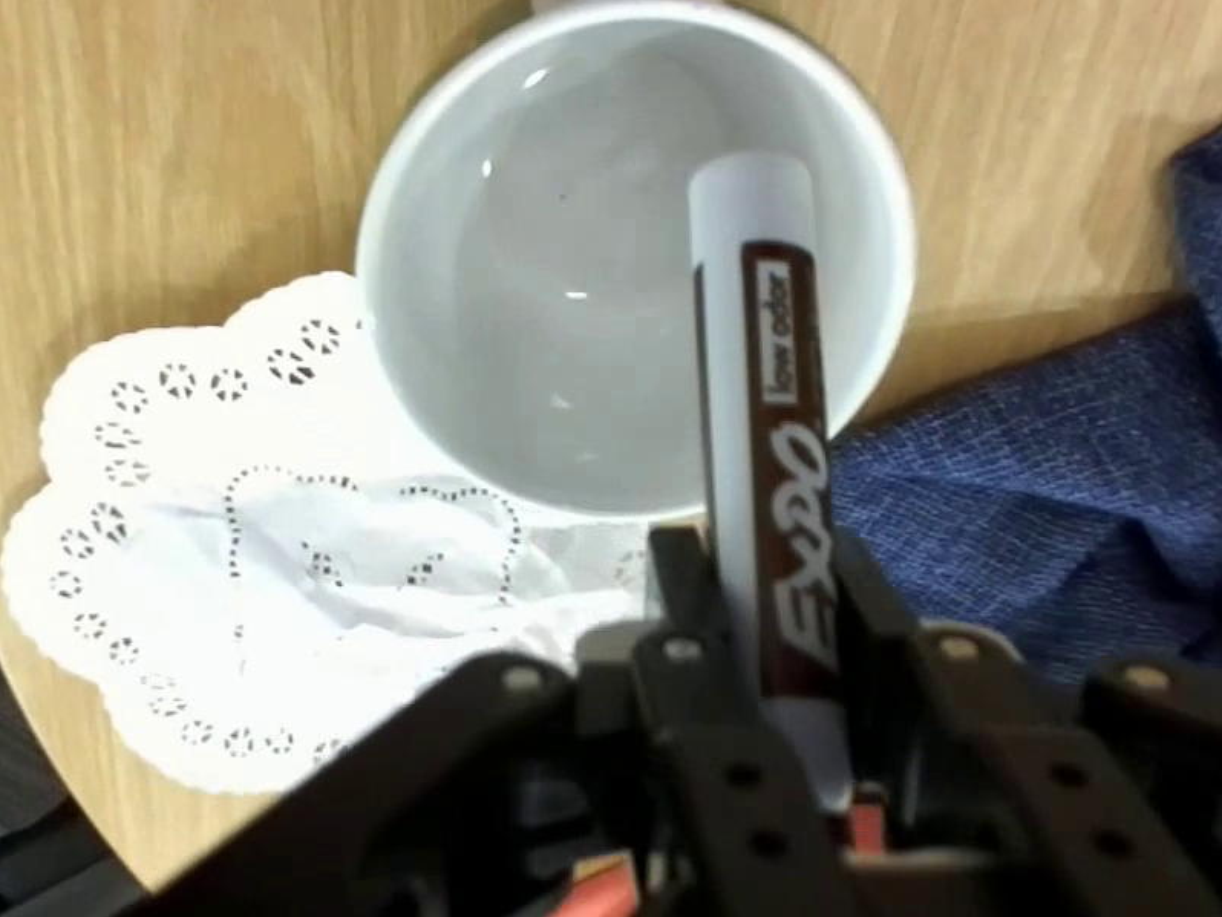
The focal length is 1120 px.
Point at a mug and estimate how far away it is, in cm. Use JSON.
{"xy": [519, 251], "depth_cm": 32.2}
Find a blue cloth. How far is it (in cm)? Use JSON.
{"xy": [1215, 493], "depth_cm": 34.5}
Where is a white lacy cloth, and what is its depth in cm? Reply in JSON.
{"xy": [262, 562], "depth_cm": 40.1}
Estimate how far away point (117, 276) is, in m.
0.336
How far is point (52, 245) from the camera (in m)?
0.330
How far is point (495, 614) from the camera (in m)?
0.402
